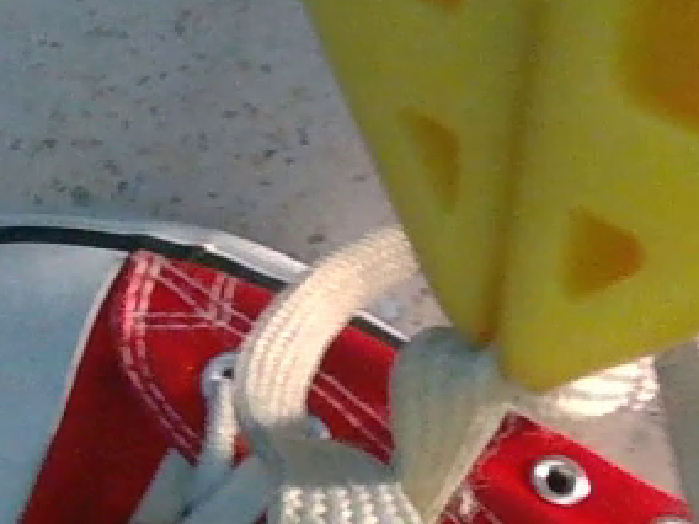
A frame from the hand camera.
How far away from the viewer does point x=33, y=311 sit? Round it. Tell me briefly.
Seen from the camera, point x=33, y=311 lies at a depth of 16 centimetres.
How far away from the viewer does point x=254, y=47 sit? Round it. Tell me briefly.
Seen from the camera, point x=254, y=47 lies at a depth of 21 centimetres.
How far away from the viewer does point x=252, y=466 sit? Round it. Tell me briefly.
Seen from the camera, point x=252, y=466 lies at a depth of 15 centimetres.
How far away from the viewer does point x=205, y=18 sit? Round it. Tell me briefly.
Seen from the camera, point x=205, y=18 lies at a depth of 21 centimetres.
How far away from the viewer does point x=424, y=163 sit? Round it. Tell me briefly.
Seen from the camera, point x=424, y=163 lies at a depth of 6 centimetres.
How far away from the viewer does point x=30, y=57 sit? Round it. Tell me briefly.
Seen from the camera, point x=30, y=57 lies at a depth of 22 centimetres.
